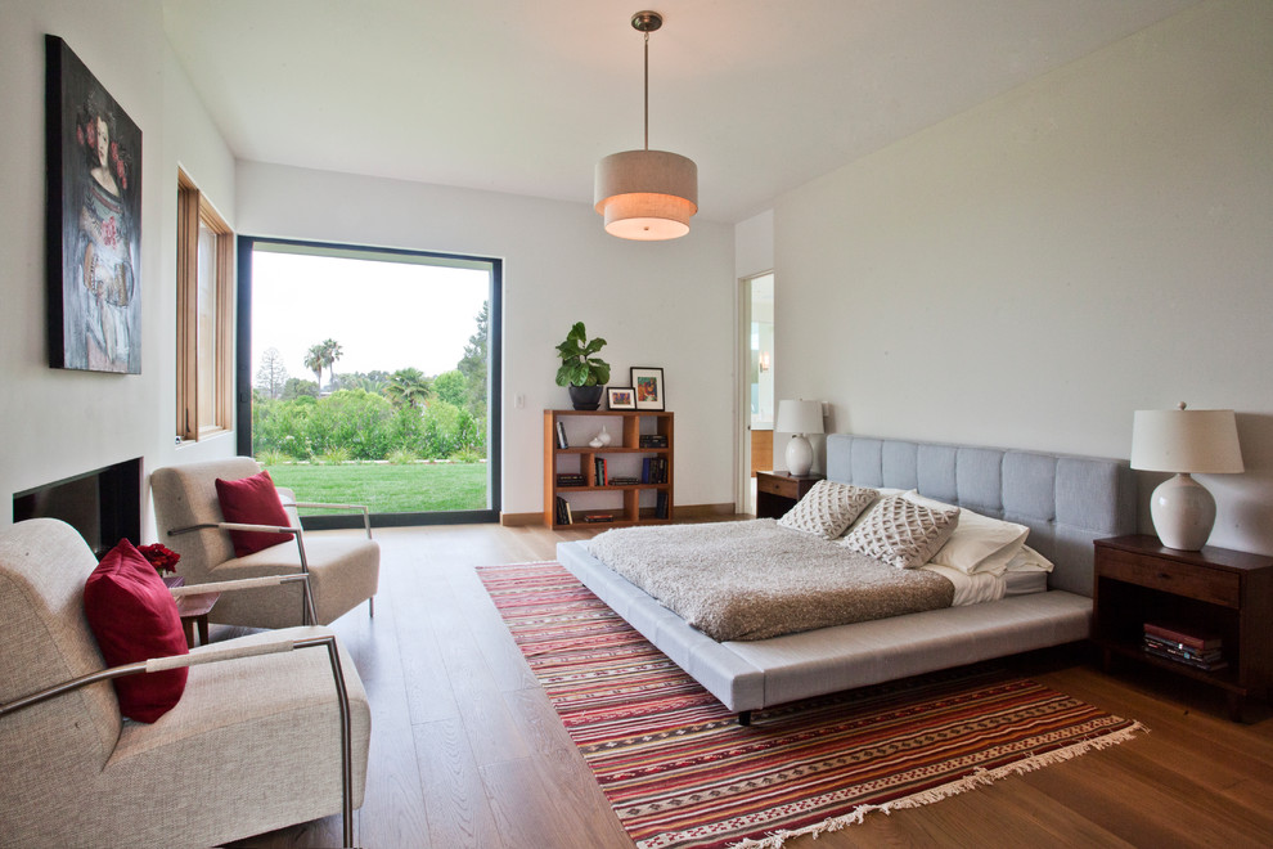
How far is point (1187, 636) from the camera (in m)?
2.586
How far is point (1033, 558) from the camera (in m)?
3.166
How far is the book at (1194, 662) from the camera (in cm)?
257.6
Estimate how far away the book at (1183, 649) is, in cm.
258.4
